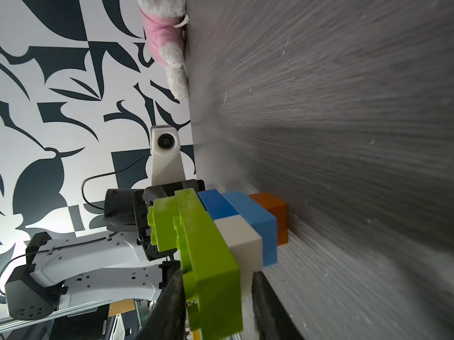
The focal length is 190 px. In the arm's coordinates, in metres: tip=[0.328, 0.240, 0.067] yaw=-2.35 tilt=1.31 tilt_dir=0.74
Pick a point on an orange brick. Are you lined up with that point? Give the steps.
Orange brick: at (276, 207)
Spot straight below the gripper: (329, 258)
Error right in the image ~ -0.044 m
Error up in the image ~ 0.005 m
Image right, in the arm's axes = (cos(yaw), sin(yaw)) = (cos(-2.35), sin(-2.35)) = (-0.703, -0.711)
Image up, in the arm's axes = (-sin(yaw), cos(yaw)) = (0.711, -0.703)
Move = error right * image right + error up * image up = -0.044 * (-0.703, -0.711) + 0.005 * (0.711, -0.703) = (0.034, 0.028) m
Target = tip + move = (0.328, 0.240) + (0.034, 0.028) = (0.362, 0.268) m
Distance to move = sqrt(0.034**2 + 0.028**2) = 0.044 m
Lined up (within 0.02 m)? 0.044 >= 0.02, so no
